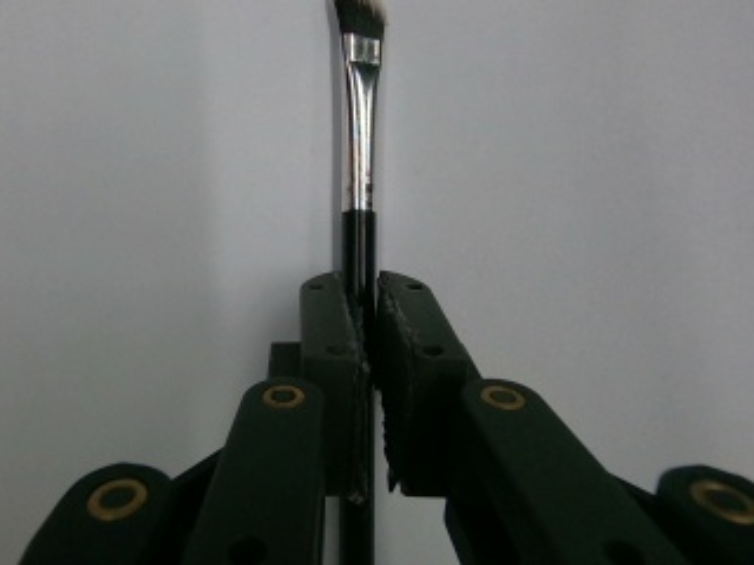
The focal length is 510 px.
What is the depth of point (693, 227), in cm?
11.7
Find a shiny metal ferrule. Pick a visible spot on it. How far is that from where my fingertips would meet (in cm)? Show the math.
Where the fingertips would meet: at (362, 311), depth ≈ 11.2 cm
Shiny metal ferrule: at (361, 48), depth ≈ 10.7 cm
Forward = object depth - fingertip depth = 10.7 - 11.2 = -0.5 cm
Right of the fingertips ≈ 0.0 cm
Down from the fingertips ≈ -5.6 cm
Straight-line distance = √(forward² + right² + down²) = √((-0.5)² + 0.0² + (-5.6)²) = 5.6 cm
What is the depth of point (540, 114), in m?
0.12
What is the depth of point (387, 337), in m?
0.09
